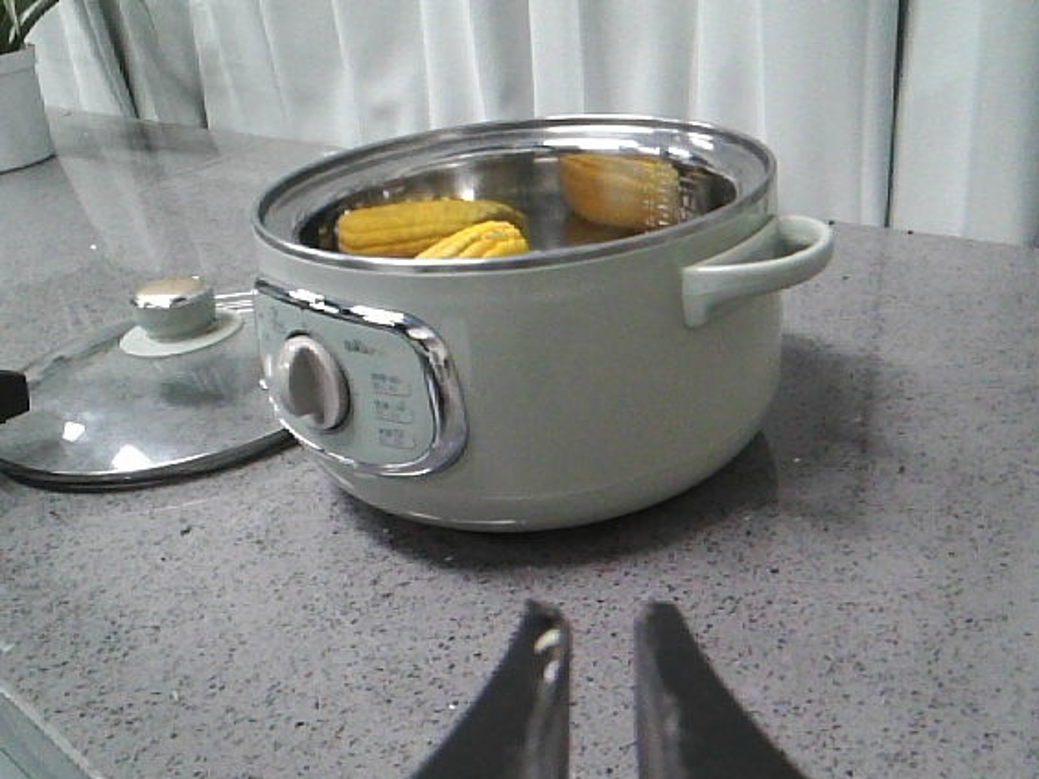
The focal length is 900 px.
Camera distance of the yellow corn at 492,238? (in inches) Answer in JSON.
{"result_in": 18.8}
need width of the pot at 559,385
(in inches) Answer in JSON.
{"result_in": 8.8}
